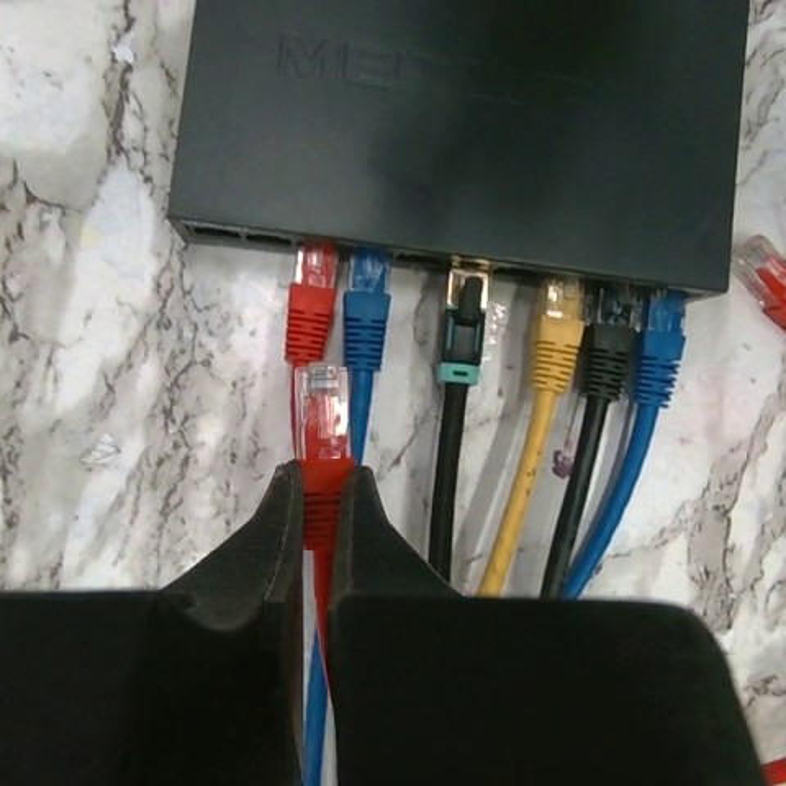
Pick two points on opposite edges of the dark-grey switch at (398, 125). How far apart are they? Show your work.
True size ≈ 15.8 cm
Opposite edges: (181, 111), (737, 149)
Size in the image = √((737 - 181)² + (149 - 111)²) = 557 px
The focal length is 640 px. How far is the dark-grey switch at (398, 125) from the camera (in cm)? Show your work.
Distance = focal length · true size / size in the image = 640 · 15.8 / 557 = 18.2 cm
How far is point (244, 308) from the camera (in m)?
0.20
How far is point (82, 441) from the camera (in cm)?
18.9
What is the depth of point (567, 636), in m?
0.03
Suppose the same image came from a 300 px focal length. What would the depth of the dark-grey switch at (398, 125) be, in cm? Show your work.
Distance = focal length · true size / size in the image = 300 · 15.8 / 557 = 8.5 cm
